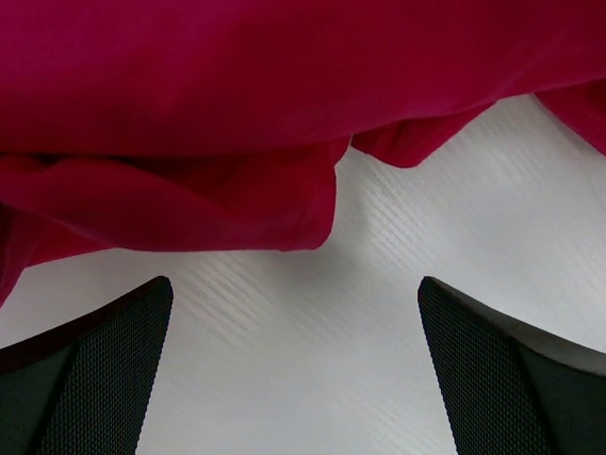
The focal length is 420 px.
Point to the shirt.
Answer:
(282, 87)

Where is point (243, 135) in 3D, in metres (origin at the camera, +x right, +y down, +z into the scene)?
(-0.018, -0.028, 0.127)

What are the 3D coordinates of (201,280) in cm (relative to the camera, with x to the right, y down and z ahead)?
(-4.6, 2.4, 18.9)

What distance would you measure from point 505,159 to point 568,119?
28 mm

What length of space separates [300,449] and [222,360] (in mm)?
69

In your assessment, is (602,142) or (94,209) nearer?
(94,209)

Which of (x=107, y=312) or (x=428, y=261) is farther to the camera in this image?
(x=428, y=261)

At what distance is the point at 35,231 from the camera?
156 millimetres

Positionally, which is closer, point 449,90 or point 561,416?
point 561,416

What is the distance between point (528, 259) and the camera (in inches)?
7.90

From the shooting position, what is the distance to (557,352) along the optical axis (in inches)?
3.24

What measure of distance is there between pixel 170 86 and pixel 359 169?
3.55 inches

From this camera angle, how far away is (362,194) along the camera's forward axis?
185 millimetres

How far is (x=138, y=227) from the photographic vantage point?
0.402 feet

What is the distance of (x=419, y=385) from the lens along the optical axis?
8.47 inches

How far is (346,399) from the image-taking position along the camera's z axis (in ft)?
0.701

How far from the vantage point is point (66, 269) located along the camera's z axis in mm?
183

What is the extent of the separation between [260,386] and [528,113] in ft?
0.583
